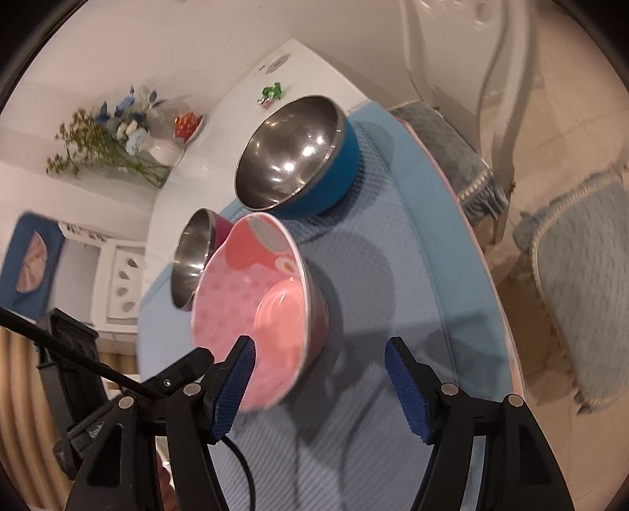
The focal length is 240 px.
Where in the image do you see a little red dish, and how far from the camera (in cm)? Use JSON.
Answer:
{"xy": [188, 121], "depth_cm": 57.2}

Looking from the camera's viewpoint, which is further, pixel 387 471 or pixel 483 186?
pixel 483 186

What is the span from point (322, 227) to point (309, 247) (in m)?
0.02

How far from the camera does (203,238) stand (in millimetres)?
275

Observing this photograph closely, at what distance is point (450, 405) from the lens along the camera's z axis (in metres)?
0.06

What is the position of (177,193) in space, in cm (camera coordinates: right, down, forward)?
(-39.2, -24.0, 57.1)

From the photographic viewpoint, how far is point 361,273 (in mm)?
182

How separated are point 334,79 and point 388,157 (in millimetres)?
227

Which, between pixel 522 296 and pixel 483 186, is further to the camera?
pixel 522 296

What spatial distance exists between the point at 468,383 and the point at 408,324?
5.8 cm

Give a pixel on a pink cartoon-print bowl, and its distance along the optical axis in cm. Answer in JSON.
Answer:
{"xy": [251, 310], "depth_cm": 23.1}

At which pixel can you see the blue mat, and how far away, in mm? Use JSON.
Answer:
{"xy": [413, 275], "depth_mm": 157}

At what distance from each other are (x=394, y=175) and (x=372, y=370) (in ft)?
0.50

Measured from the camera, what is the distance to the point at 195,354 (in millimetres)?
144

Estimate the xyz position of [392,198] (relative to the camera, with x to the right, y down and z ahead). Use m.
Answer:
(0.060, -0.063, 0.176)

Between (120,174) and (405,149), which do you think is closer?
(405,149)

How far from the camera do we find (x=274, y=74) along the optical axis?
41.8 centimetres

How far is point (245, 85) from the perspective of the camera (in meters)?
0.51

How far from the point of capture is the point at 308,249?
0.22 meters

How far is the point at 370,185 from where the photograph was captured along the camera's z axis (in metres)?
0.19
